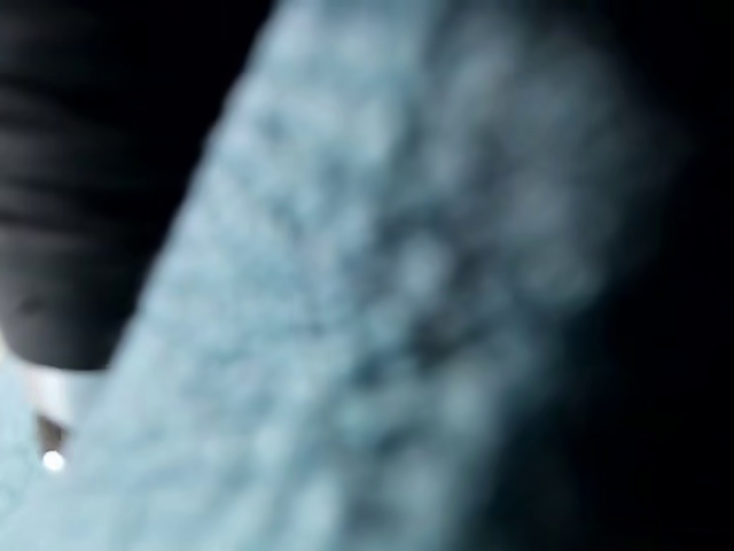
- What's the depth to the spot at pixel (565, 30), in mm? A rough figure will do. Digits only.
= 48
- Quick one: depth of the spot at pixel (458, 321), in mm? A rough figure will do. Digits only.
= 47
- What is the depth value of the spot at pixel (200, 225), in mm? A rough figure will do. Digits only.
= 61
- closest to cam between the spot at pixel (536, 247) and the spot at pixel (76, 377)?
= spot at pixel (536, 247)
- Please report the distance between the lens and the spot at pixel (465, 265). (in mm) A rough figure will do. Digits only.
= 49
